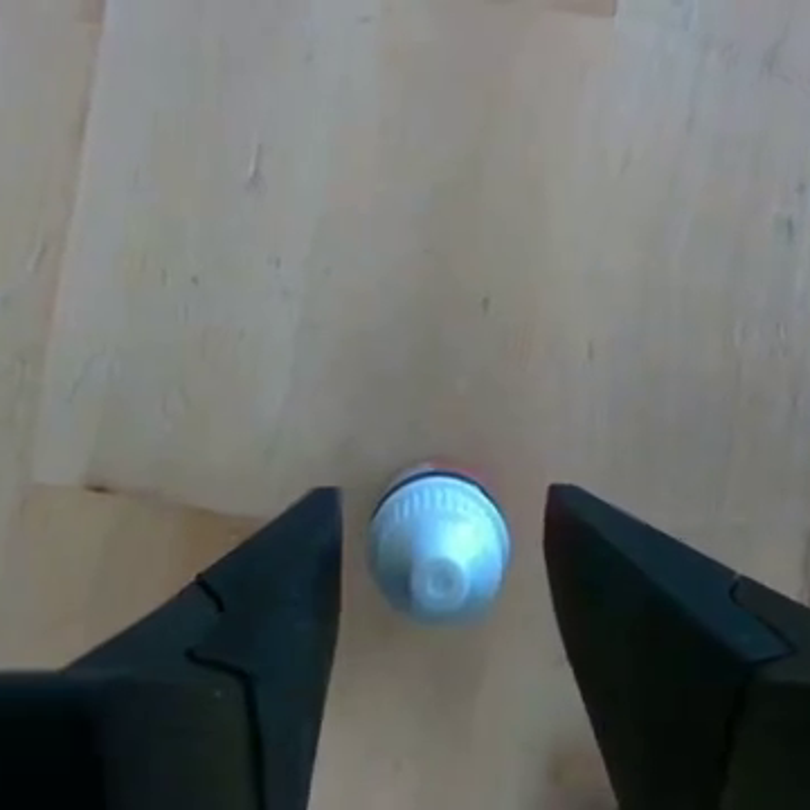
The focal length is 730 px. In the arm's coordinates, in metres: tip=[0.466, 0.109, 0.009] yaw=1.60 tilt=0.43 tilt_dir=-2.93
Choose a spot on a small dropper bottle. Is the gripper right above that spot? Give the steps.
Small dropper bottle: at (439, 543)
Where the gripper would land: (458, 526)
Offset right in the picture ≈ -0.002 m
Offset up in the picture ≈ -0.001 m
Picture right, in the arm's axes = (cos(yaw), sin(yaw)) = (cos(1.60), sin(1.60)) = (-0.029, 1.000)
Picture up, in the arm's axes = (-sin(yaw), cos(yaw)) = (-1.000, -0.029)
Move = offset right · picture right + offset up · picture up = -0.002 · (-0.029, 1.000) + (-0.001) · (-1.000, -0.029) = (0.001, -0.002) m
Target = tip + move = (0.466, 0.109) + (0.001, -0.002) = (0.467, 0.107) m
Length of the move = √(0.001² + (-0.002)²) = 0.002 m
Lined up (within 0.02 m)? 0.002 < 0.02, so yes
